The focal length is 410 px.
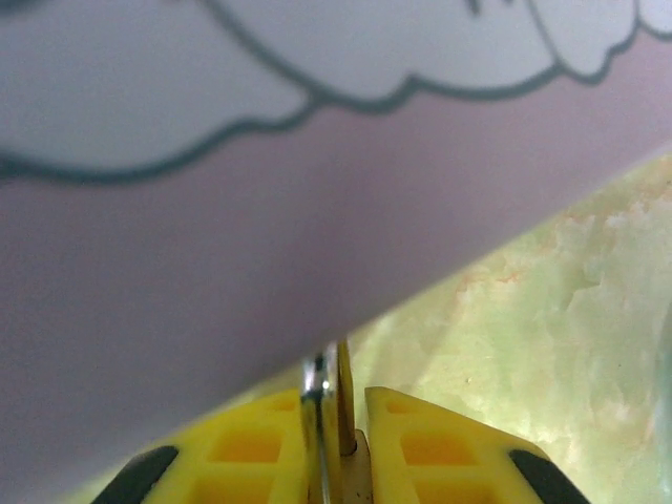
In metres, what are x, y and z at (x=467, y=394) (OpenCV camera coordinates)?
(0.040, 0.044, 0.125)

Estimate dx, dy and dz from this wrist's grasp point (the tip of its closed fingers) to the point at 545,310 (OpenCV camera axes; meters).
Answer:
(0.075, -0.009, 0.053)

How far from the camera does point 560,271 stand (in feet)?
0.51

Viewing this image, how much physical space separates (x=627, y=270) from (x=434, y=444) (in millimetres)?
159

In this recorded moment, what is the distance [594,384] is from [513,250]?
2.70 inches

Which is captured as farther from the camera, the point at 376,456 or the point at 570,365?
the point at 570,365

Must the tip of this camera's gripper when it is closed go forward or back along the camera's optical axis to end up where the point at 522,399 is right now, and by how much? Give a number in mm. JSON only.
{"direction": "forward", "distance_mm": 43}

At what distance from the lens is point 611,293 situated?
17.3 centimetres

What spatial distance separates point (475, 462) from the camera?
0.205ft

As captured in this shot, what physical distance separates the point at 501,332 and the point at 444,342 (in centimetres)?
2.6

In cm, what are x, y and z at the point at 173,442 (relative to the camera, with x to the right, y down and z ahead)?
(-2.7, 3.1, 6.7)

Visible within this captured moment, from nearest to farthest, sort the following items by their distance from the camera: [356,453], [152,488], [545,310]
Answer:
[152,488], [356,453], [545,310]

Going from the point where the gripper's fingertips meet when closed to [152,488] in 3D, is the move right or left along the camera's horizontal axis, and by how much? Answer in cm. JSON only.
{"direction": "left", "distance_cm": 2.6}

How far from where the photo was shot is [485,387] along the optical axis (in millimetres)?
130

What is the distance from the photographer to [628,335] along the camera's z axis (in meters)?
0.18

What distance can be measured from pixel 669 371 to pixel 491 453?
0.613ft

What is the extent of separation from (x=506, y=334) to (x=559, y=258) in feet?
0.14

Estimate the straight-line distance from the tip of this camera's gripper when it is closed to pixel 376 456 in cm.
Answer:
3.1

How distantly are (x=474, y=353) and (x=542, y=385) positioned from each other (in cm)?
3.7

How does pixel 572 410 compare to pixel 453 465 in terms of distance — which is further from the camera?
pixel 572 410

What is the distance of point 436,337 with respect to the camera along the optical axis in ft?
0.40

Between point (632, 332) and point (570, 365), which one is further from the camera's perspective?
point (632, 332)

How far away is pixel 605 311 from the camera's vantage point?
16.9 cm

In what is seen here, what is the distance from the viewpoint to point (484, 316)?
132 mm

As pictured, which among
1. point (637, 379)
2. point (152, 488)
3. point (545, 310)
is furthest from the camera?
point (637, 379)

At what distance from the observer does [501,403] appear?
0.13 meters

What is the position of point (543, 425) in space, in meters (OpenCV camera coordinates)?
(0.072, 0.061, 0.142)
